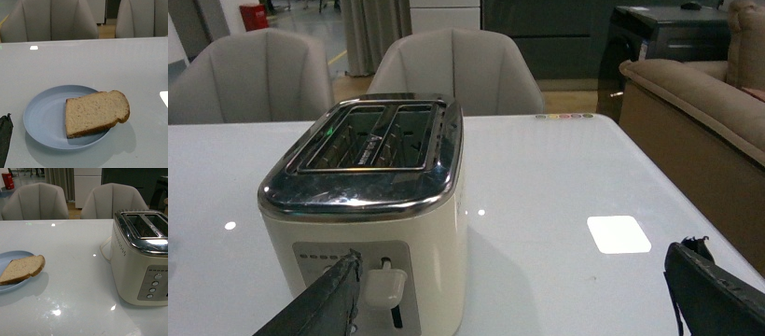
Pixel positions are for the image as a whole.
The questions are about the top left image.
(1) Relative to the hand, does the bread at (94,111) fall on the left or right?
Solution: right
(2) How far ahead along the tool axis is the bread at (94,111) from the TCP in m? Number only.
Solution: 0.243
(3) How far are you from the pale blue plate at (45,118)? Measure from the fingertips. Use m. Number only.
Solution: 0.365
